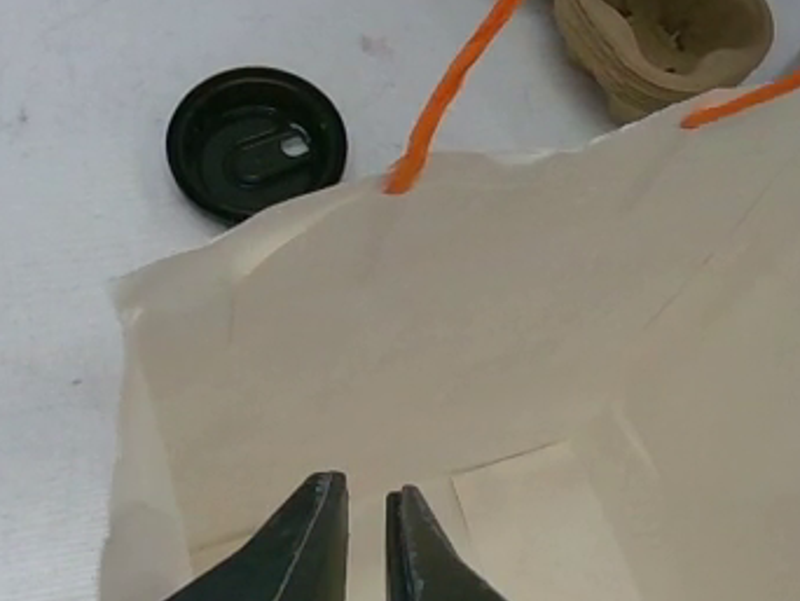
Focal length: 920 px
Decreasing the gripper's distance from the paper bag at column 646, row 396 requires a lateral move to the right.
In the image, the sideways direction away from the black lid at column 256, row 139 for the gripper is right.
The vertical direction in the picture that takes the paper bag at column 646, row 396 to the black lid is up.
